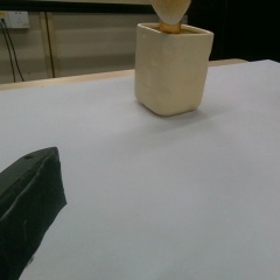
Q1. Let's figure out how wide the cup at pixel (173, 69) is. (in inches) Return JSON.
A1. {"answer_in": 3.8}

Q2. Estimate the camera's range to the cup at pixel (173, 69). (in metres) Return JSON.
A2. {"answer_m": 0.311}

